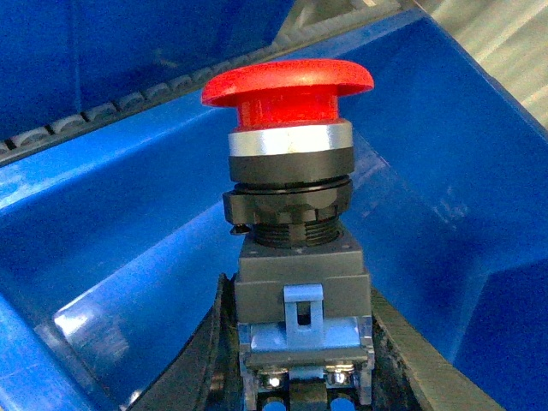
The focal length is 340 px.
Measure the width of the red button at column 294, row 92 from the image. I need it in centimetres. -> 1.3 cm.
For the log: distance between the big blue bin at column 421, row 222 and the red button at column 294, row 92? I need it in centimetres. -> 45.1 cm.
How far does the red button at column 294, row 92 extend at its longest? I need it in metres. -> 0.039 m.
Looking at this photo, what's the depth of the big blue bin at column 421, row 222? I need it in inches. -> 18.6 in.
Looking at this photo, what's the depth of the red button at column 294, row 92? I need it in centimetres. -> 7.0 cm.
